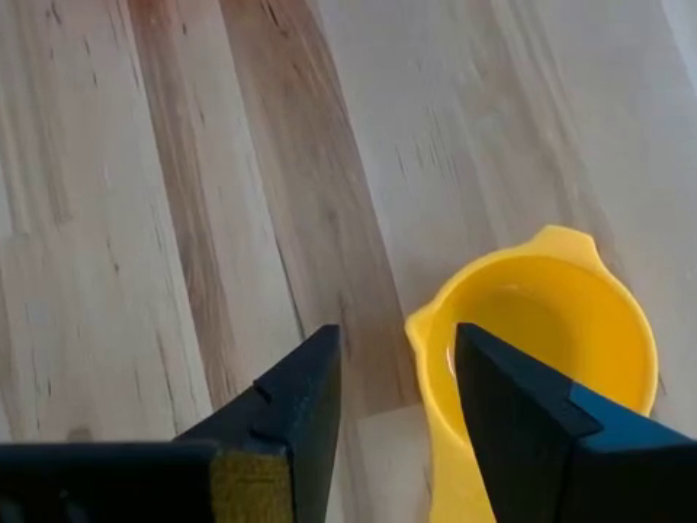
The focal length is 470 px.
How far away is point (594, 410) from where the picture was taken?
0.065m

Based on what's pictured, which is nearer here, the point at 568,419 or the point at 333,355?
the point at 568,419

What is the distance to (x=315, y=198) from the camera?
0.663 ft

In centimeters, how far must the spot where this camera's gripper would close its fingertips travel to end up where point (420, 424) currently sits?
9.2

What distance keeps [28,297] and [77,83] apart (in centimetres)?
10.3

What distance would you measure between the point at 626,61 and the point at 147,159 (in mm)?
210

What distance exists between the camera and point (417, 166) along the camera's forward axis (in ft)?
0.645

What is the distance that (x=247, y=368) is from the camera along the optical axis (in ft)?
0.654

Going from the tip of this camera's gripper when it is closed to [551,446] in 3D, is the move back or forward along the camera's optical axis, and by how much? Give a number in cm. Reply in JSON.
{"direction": "back", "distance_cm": 4.5}

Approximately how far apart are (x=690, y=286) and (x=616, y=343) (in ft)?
0.162

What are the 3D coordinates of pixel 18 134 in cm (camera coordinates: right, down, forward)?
(-15.9, -6.1, 22.8)

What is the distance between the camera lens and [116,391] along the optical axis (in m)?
0.207

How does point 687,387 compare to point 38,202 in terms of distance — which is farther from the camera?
point 38,202

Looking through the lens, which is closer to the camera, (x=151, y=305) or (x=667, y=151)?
(x=667, y=151)

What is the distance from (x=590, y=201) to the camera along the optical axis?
0.184 meters

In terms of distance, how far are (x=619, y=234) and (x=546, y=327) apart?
0.153 ft

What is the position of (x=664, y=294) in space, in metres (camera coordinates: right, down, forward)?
(0.121, 0.013, 0.177)

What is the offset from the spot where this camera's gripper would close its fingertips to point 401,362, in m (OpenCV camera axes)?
(0.008, 0.022, 0.081)

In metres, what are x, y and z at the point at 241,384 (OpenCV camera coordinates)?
(-0.045, 0.052, 0.199)

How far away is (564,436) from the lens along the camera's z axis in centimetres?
6.0

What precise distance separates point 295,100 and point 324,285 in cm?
8.2

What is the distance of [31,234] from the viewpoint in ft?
0.726

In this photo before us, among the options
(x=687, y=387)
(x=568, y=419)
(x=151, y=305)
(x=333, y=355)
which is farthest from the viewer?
(x=151, y=305)

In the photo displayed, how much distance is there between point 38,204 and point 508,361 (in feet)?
0.746

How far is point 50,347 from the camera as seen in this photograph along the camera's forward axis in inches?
8.43

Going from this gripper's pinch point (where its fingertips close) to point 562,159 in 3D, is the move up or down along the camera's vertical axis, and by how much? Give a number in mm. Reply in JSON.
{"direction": "up", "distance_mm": 60}

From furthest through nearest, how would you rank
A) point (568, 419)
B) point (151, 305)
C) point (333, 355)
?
point (151, 305)
point (333, 355)
point (568, 419)
